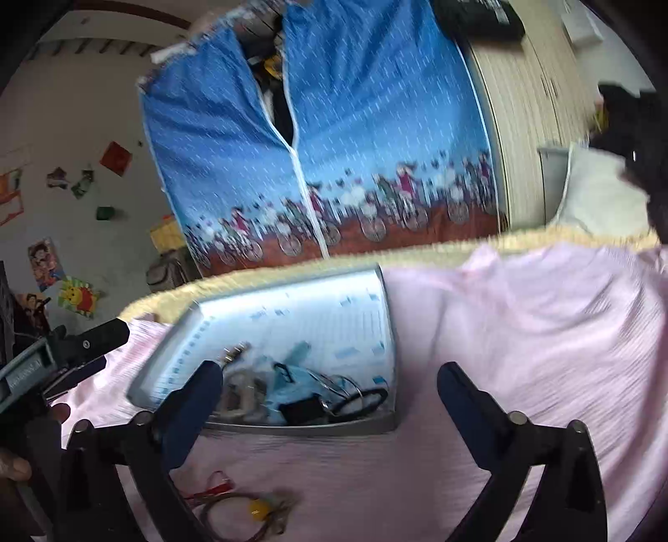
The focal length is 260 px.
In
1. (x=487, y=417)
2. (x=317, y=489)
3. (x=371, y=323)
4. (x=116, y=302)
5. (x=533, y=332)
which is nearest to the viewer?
(x=487, y=417)

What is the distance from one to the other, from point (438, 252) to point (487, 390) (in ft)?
0.993

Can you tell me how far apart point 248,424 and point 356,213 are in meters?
0.868

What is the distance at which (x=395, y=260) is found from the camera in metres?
0.433

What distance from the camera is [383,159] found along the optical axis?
32.19 inches

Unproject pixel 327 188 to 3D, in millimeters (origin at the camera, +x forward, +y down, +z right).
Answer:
(915, -387, -12)

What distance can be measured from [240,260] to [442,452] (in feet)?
3.848

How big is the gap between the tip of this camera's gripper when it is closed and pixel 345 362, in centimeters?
14.4

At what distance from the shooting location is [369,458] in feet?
0.532

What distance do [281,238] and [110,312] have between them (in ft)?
5.694

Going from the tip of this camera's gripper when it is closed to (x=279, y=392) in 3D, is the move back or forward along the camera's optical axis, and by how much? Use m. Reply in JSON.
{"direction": "forward", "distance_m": 0.076}

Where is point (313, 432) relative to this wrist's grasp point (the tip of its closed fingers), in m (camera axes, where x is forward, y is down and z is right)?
(0.056, 0.078, -0.014)

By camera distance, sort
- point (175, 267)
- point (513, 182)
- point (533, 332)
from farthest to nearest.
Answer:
point (175, 267) → point (513, 182) → point (533, 332)

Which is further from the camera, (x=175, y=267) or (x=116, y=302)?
(x=116, y=302)

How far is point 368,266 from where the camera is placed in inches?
14.72

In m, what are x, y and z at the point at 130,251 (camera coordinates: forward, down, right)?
(1.792, -0.355, -1.814)

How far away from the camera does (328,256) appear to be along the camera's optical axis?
3.517 ft

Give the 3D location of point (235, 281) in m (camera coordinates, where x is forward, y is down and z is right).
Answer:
(0.569, -0.021, -0.220)

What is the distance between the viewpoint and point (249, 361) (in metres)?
0.306

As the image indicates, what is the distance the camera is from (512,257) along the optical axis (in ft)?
1.019

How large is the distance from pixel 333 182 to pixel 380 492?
0.938 meters

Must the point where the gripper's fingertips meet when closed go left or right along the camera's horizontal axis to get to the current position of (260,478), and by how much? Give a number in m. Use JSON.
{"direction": "left", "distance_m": 0.059}

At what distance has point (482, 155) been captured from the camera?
762mm

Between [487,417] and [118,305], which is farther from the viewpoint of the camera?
[118,305]

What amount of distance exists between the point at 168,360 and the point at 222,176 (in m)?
0.905

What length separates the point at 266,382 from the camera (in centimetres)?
24.2
